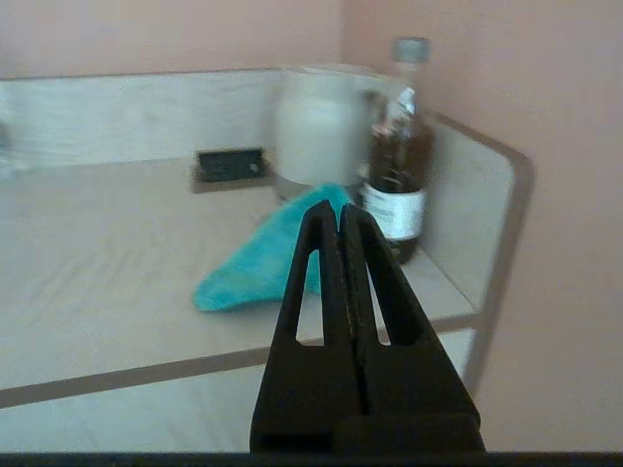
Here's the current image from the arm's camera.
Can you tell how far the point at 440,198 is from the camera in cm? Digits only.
44.4

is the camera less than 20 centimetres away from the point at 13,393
no

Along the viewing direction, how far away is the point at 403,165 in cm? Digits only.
40.7

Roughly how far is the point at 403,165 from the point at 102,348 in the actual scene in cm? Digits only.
32.6

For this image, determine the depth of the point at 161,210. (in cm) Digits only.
60.3

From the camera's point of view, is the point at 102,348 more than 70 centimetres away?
no

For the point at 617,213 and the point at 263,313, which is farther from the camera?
point at 263,313

